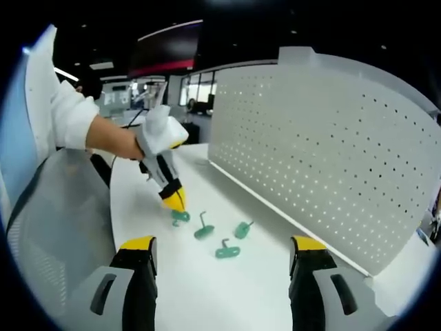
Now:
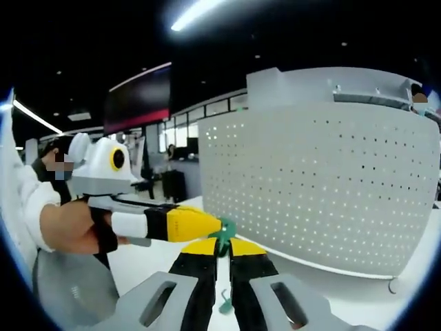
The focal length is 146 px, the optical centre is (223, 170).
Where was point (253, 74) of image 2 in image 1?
[286, 48]
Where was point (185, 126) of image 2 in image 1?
[209, 84]
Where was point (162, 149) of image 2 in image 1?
[182, 103]
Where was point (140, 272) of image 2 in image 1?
[136, 192]
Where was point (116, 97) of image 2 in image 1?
[143, 46]
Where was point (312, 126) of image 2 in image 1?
[314, 87]
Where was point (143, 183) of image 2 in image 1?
hidden
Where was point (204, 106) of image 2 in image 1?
[231, 68]
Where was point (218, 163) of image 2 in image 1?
[228, 109]
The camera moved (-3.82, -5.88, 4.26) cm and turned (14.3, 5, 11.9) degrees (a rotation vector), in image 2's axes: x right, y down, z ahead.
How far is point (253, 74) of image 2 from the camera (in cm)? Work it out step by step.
Same point in image 1: (286, 48)
Lens distortion: too large to triangulate
Estimated depth ≈ 257.4 cm
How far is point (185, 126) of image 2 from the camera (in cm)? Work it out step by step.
Same point in image 1: (209, 84)
Lens distortion: too large to triangulate
Estimated depth ≈ 499.5 cm
